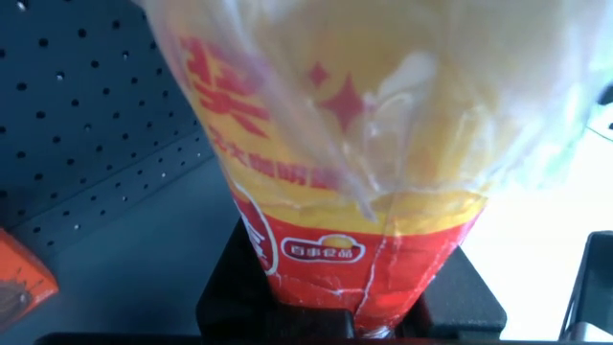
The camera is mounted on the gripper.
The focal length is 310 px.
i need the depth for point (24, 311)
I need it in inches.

roughly 10.8 inches

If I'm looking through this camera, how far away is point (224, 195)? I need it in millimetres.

roughly 402 millimetres

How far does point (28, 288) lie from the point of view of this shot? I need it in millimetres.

roughly 266 millimetres

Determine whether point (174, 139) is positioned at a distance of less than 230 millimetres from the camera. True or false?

false

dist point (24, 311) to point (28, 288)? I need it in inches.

roughly 1.0 inches

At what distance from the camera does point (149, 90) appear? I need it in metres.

roughly 0.304 metres

